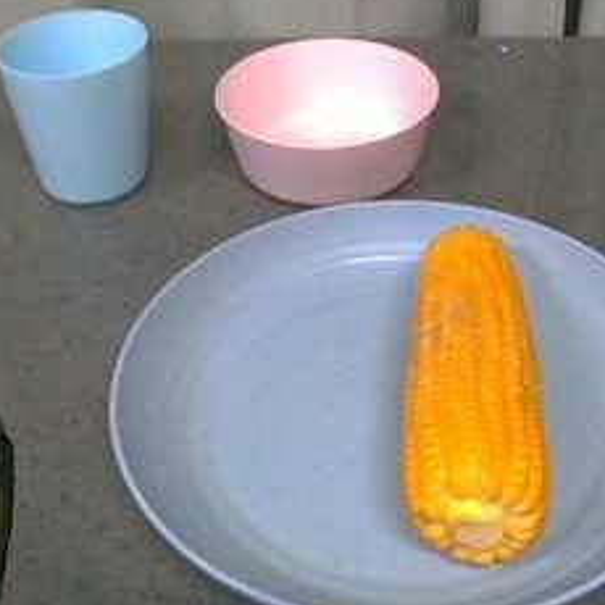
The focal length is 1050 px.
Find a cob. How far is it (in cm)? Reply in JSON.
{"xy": [472, 390], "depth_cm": 36.3}
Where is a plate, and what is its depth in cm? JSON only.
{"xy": [277, 430], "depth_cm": 40.6}
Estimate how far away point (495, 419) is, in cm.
35.4
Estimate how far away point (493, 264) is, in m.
0.43
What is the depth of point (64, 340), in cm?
46.1
